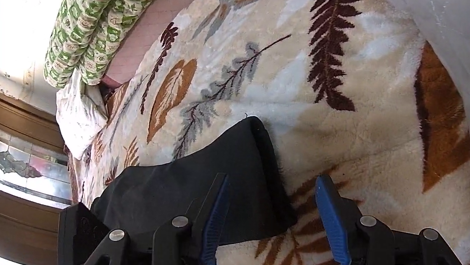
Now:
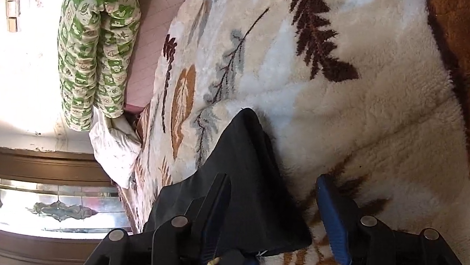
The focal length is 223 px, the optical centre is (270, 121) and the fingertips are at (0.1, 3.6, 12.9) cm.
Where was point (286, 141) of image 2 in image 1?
[283, 146]
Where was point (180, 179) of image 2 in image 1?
[149, 163]
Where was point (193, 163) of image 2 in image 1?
[170, 149]
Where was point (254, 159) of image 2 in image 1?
[257, 162]
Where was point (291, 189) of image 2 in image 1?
[282, 186]
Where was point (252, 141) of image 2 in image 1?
[257, 146]
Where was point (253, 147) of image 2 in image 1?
[257, 151]
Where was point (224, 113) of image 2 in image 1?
[226, 111]
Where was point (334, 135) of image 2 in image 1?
[327, 147]
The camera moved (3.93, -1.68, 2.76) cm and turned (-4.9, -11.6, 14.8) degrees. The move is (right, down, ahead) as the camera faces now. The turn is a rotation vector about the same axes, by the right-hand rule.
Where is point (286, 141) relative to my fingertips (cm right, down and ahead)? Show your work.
Same point in image 1: (283, 146)
Lens distortion: small
Corrected for the turn = (283, 146) rotated by (4.9, 11.6, -14.8) degrees = (333, 117)
Shift in x = 333 - 286 = 47 px
Pixels from centre = 333 - 270 = 63 px
Depth = (focal length · move right - pixels from centre · move ahead) / shift = (223 · 3.93 - 63 · 2.76) / 47 = (876.39 - 173.88) / 47 = 702.51 / 47 = 14.9 cm
Right of the camera = (x - centre x) · depth / focal length = (286 - 270) · 14.9 / 223 = 1.1 cm
Down from the camera = (y - centre y) · depth / focal length = (141 - 121) · 14.9 / 223 = 1.3 cm
From the fingertips = (right, down, depth) - fingertips = (1.1, 1.3, 14.9) - (0.1, 3.6, 12.9) = (1.0, -2.3, 2.0) cm
Between the fingers? no
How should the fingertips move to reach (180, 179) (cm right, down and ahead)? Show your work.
Same point in image 1: (149, 163)
Lens distortion: too large to triangulate
Depth by eye ≈ 34.3 cm
Right of the camera ≈ -15.2 cm
Down from the camera ≈ 9.7 cm
From the fingertips = (right, down, depth) - fingertips = (-15.2, 9.7, 34.3) - (0.1, 3.6, 12.9) = (-15.3, 6.1, 21.4) cm
Between the fingers? no
